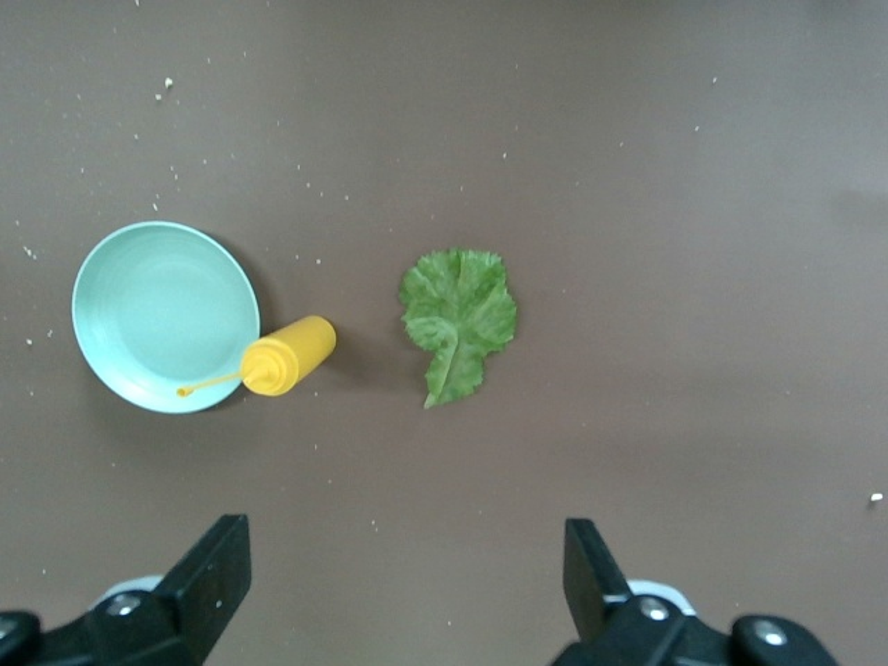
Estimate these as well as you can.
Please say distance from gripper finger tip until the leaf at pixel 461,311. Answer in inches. 15.5 in
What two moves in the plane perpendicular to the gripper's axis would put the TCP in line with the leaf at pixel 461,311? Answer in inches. right: 1.1 in, then up: 1.5 in
